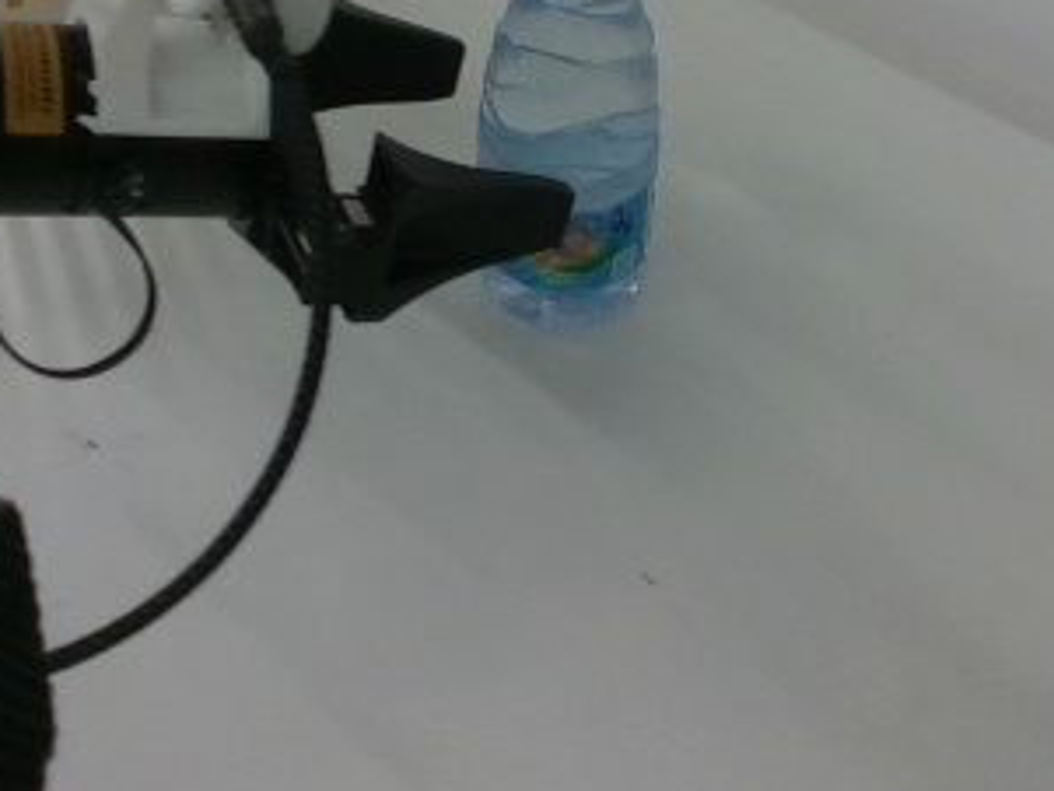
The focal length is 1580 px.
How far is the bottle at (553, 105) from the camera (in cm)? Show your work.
Real size ≈ 5.8 cm
Edge pixels: (484, 105), (656, 105)
Apparent size = 656 - 484 = 172 px
Depth = focal length · real size / apparent size = 1580 · 5.8 / 172 = 53.3 cm
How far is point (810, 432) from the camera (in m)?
0.538
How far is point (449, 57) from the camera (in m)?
0.561
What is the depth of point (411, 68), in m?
0.550
